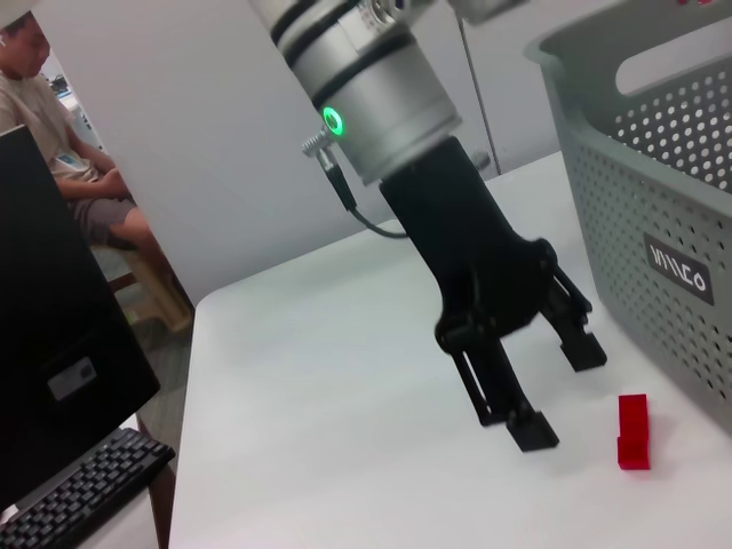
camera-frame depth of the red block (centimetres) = 39
